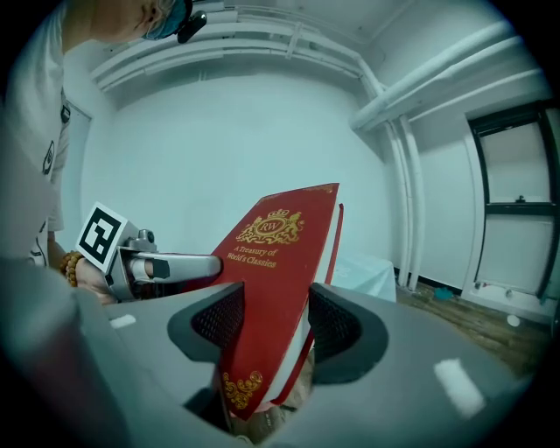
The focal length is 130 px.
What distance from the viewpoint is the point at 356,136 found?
53.31 inches

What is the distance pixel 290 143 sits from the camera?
114.9 centimetres

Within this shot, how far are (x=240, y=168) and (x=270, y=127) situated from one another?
0.51 m

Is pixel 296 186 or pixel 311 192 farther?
pixel 296 186

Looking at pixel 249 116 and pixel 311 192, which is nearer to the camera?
pixel 311 192

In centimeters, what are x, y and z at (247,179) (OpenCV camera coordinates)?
(-26.2, -34.6, 106.9)

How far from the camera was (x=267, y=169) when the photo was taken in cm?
110.6

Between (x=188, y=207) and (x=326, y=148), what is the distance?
1441 millimetres

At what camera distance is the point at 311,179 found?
1211mm

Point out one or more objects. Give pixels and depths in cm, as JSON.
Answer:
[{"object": "book", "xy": [275, 262], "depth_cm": 11.5}, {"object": "table", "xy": [363, 273], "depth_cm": 70.2}]

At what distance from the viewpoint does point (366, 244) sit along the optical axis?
1431 millimetres

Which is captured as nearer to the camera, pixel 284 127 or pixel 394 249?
pixel 284 127

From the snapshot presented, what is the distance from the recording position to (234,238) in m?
0.16

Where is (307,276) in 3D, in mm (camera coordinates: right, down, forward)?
(23, 43, 97)

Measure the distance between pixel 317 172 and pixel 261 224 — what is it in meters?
1.24

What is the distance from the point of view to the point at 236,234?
164 millimetres

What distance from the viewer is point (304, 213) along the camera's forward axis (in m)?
0.14

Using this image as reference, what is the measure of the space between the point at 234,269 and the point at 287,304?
6.5 centimetres
